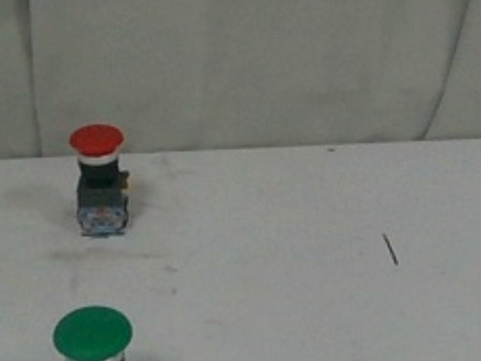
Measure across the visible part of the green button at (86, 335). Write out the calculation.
Actual size ≈ 3.7 cm
Endpoints: (54, 335), (131, 335)
Apparent size = 131 − 54 = 77 px
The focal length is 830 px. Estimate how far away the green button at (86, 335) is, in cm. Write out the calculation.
Distance from the camera = focal length × actual size / apparent size = 830 × 3.7 / 77 = 39.9 cm
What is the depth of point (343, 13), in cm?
63.8
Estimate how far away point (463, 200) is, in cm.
64.6
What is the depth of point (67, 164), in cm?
70.4
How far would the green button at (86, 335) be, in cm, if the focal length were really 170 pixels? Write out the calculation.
Distance from the camera = focal length × actual size / apparent size = 170 × 3.7 / 77 = 8.2 cm
